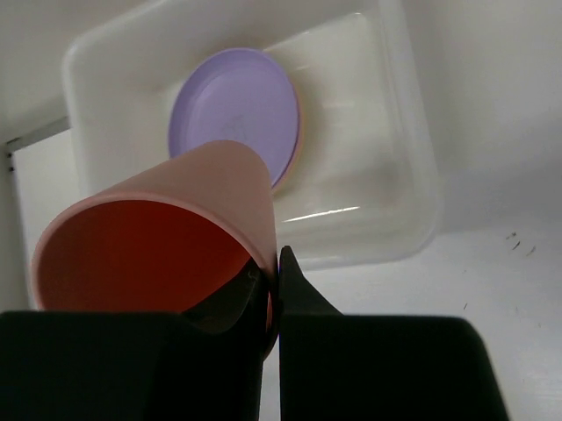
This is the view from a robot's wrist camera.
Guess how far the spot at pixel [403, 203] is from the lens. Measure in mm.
Estimated at 388 mm.
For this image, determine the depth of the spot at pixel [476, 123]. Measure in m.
Roughly 0.361 m from the viewpoint.
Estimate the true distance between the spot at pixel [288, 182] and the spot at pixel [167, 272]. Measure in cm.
Roughly 28.5 cm in a straight line.
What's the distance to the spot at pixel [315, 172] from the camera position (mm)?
Its depth is about 428 mm.
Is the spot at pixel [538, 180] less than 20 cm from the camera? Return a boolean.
false
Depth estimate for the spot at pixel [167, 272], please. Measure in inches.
Roughly 6.8 in from the viewpoint.
